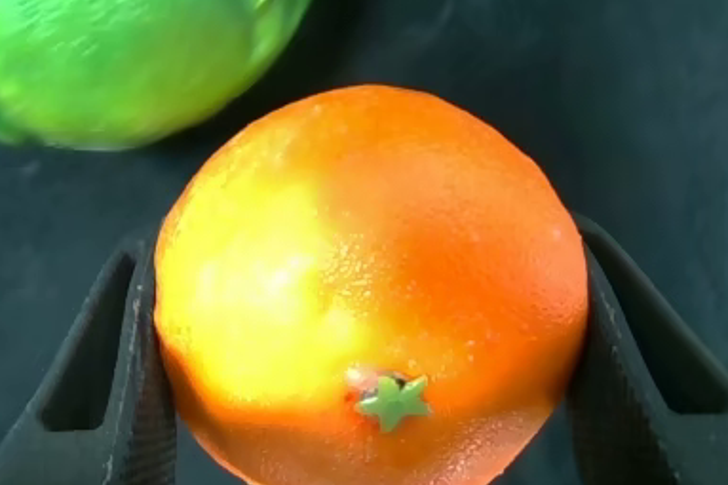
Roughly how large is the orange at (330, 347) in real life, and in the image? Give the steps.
Physical span ≈ 6.5 cm
Opposite edges: (232, 471), (500, 135)
Span in pixels = sqrt((500 - 232)^2 + (471 - 135)^2) = 430 px
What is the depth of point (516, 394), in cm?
8.6
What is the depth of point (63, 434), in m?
0.077
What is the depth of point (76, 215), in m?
0.146
